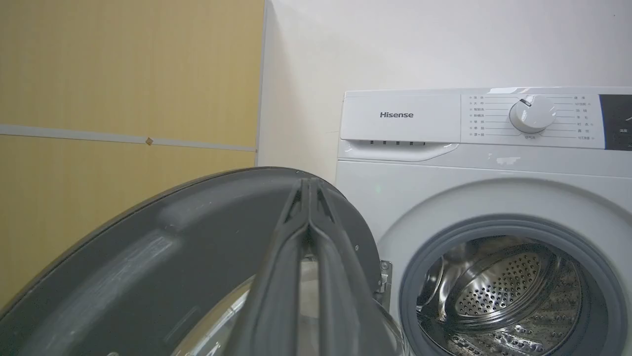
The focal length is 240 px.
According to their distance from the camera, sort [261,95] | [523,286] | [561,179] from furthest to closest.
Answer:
[261,95] → [523,286] → [561,179]

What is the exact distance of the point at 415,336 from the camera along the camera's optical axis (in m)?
0.434

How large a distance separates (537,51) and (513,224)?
66.7cm

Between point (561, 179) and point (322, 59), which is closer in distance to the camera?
point (561, 179)

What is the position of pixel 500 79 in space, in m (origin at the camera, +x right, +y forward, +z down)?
(0.587, 0.729, -0.287)

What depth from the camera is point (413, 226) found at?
1.392 feet

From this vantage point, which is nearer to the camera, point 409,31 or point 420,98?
point 420,98

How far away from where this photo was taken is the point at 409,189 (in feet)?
1.319

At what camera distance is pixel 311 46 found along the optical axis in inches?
36.06

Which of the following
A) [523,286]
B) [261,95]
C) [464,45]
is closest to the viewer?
[523,286]

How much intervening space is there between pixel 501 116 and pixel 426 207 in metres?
0.181

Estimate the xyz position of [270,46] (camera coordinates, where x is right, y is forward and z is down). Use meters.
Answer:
(-0.171, 0.968, -0.504)

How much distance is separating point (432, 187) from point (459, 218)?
7.2 centimetres

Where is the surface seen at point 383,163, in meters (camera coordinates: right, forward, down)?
(0.119, 0.409, -0.013)

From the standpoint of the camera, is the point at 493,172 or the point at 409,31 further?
the point at 409,31

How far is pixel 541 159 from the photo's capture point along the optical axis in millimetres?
338

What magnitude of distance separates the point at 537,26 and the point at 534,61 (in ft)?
0.342

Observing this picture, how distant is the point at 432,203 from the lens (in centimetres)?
40.8

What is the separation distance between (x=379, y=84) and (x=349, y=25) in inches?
9.63

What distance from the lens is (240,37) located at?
0.854m

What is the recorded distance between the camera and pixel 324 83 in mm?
911

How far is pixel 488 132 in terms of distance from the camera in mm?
360

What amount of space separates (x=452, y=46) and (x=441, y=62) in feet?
0.188
